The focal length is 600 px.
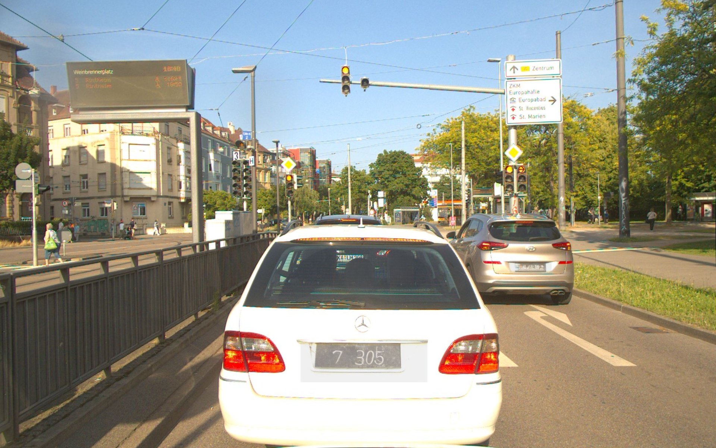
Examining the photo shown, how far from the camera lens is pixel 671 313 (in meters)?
9.22

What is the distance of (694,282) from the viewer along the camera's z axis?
11.9 metres

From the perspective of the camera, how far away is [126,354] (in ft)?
17.2

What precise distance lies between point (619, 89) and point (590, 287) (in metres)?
20.5

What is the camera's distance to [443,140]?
2685 inches

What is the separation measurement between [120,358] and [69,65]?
487 centimetres

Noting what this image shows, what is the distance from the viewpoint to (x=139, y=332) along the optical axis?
5.59 m

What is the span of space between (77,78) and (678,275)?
1230 centimetres

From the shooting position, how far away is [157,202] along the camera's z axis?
75490 millimetres

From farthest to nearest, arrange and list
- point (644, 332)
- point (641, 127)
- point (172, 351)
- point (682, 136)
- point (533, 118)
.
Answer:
point (641, 127), point (682, 136), point (533, 118), point (644, 332), point (172, 351)

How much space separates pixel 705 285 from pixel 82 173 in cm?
7680

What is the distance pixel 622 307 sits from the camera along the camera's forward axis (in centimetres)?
1047

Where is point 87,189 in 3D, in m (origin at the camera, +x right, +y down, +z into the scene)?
(-34.88, -3.76, 75.89)

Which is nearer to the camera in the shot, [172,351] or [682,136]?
[172,351]

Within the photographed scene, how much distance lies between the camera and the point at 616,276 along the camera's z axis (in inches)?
545

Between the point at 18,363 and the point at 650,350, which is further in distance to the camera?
the point at 650,350

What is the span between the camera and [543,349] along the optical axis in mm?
7288

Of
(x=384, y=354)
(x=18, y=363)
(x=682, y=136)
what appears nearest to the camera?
(x=384, y=354)

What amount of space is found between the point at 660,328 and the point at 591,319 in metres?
1.08

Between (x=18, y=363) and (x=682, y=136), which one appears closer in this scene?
(x=18, y=363)

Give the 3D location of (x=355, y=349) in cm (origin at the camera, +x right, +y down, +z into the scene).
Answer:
(-4, 68, 334)

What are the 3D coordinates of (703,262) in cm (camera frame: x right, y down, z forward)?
(901, 105, 1597)

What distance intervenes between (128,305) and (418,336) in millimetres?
3200
